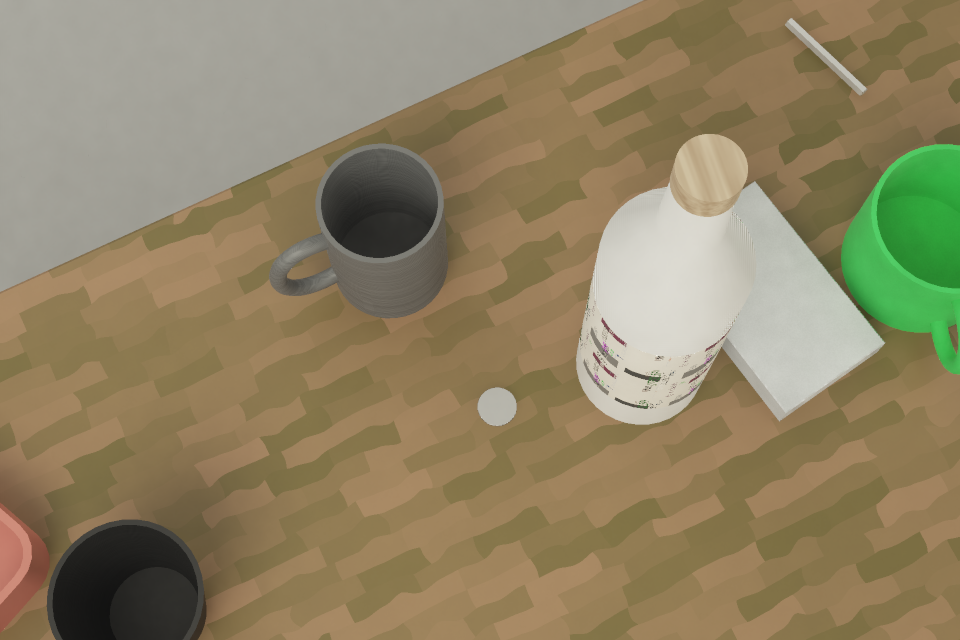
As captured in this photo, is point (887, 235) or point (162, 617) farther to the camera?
point (887, 235)

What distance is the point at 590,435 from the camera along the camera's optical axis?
894mm

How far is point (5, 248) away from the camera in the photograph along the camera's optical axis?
176.9cm

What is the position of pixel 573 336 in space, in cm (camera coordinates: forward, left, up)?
(91.2, -5.6, -1.0)

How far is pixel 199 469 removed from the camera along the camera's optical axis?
0.889 metres

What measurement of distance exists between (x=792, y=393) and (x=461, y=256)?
214 mm

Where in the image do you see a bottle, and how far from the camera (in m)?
(667,287), 0.694 m

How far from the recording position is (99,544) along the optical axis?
813 mm

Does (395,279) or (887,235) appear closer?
(395,279)

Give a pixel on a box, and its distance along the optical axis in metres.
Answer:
[792, 315], 0.892 metres

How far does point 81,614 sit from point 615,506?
0.305m

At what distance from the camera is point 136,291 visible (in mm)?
921

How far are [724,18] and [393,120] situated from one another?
0.223 metres

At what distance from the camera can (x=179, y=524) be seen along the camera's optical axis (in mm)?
880

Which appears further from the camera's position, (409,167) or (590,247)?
(590,247)

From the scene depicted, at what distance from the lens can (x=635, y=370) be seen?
0.788 meters

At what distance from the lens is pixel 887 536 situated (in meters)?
0.876

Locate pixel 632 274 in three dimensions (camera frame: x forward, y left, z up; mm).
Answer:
(703, -71, 21)

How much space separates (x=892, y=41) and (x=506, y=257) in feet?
0.940
